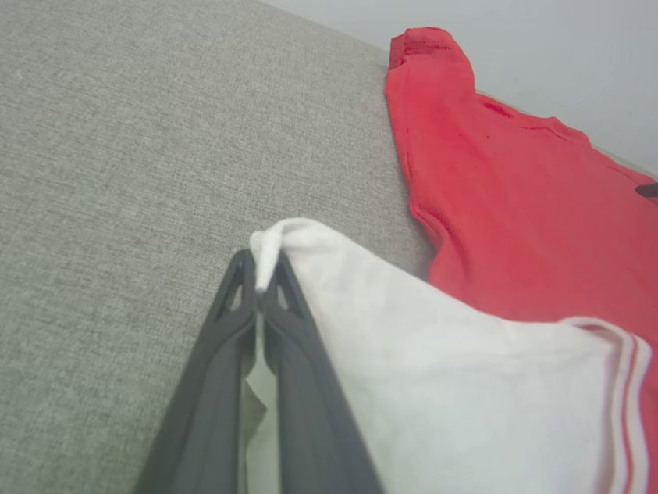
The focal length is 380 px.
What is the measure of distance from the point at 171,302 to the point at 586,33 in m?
0.640

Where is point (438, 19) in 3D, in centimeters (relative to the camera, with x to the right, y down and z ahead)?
(14.4, -30.1, 51.3)

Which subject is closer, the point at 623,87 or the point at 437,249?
the point at 437,249

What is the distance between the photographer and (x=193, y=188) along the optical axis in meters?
0.158

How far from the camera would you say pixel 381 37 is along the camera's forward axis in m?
0.528

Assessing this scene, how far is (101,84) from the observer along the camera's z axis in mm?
172

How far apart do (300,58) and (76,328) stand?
0.780ft

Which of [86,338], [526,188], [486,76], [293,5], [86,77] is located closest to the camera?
[86,338]

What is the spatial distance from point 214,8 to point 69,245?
24.0 centimetres

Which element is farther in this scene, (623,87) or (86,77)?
(623,87)

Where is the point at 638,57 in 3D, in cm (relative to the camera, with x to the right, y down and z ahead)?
(42.2, -25.9, 55.5)

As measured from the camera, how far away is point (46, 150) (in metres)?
0.138

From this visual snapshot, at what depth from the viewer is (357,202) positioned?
7.72 inches

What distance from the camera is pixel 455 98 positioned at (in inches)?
11.39

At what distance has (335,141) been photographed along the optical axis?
0.220 metres

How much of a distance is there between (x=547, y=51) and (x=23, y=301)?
0.656 metres

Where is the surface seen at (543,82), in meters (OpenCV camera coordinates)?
(0.308, -0.238, 0.582)

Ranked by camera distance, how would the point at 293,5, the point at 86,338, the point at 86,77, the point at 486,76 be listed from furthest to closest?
the point at 486,76 → the point at 293,5 → the point at 86,77 → the point at 86,338

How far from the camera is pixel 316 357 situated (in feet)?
0.242

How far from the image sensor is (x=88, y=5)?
0.213 metres

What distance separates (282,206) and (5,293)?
0.362 feet

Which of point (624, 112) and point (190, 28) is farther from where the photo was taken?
point (624, 112)

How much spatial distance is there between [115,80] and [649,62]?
69.0 centimetres
